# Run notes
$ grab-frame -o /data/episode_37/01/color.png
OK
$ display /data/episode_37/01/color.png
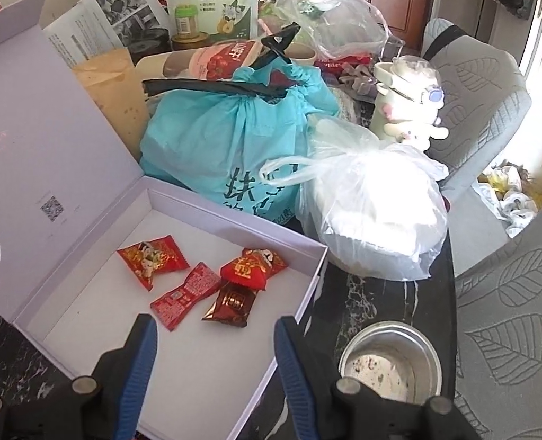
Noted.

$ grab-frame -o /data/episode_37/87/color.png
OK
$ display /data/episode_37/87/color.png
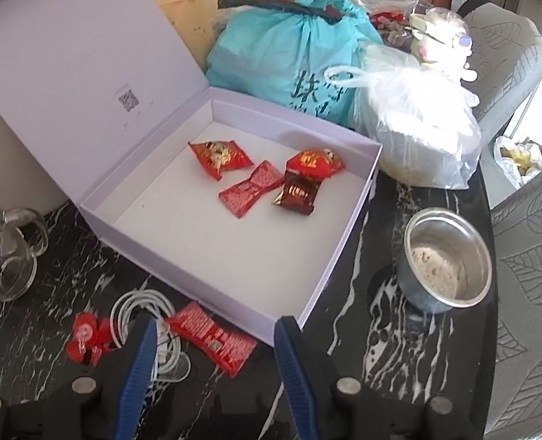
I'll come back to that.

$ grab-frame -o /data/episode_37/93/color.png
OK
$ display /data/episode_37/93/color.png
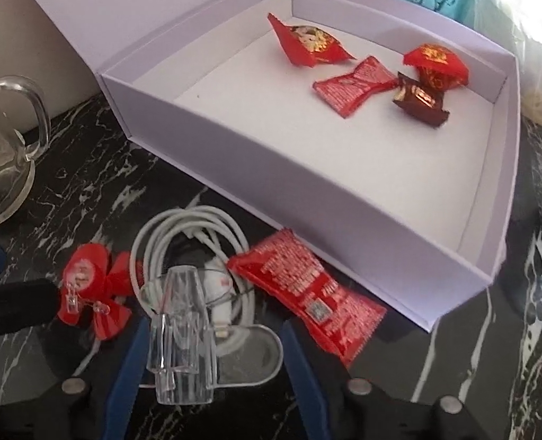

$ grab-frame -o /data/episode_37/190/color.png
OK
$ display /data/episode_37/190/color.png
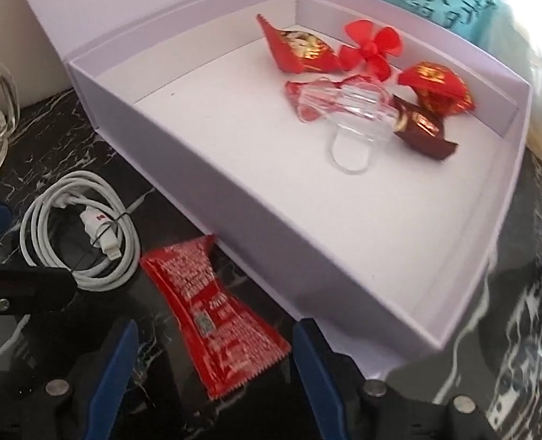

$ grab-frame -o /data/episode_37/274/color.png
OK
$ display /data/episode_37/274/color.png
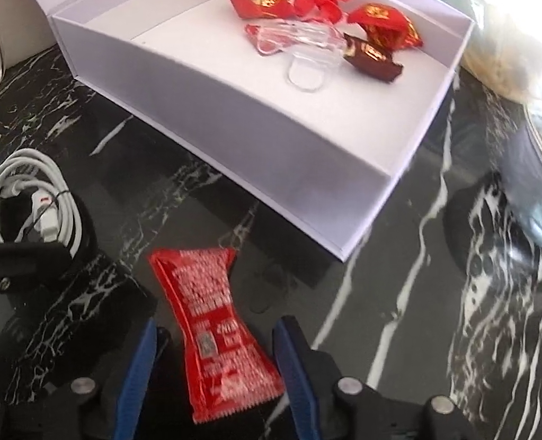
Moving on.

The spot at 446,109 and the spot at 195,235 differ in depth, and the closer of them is the spot at 195,235.
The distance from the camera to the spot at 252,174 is 14.7cm.
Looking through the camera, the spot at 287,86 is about 20.2cm away.
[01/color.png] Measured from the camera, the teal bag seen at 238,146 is 30.6cm away.
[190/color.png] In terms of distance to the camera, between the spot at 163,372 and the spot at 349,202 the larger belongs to the spot at 349,202.
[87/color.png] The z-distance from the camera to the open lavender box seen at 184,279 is 25.3cm.
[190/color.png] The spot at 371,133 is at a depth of 18.6cm.
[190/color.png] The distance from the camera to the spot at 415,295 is 14.1cm.
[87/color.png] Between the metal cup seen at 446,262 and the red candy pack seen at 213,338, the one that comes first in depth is the red candy pack.
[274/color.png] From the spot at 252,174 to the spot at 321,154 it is 4.8cm.
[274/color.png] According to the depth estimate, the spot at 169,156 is 17.7cm from the camera.
